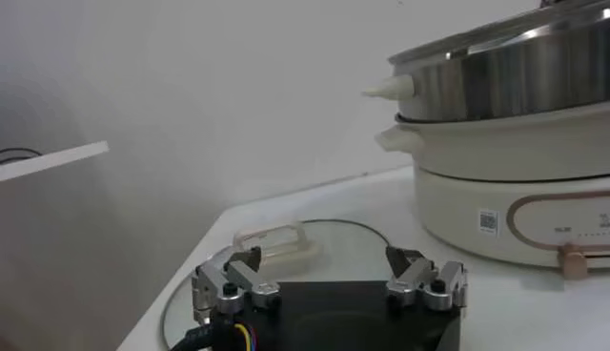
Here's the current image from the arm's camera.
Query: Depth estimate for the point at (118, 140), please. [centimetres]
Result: 68.6 cm
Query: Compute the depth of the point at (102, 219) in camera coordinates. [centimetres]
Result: 74.2 cm
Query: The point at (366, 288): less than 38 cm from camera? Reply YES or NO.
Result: YES
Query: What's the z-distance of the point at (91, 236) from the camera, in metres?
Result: 0.755 m
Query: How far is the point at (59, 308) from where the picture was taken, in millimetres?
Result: 819 mm
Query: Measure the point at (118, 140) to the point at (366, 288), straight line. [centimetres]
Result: 70.1 cm
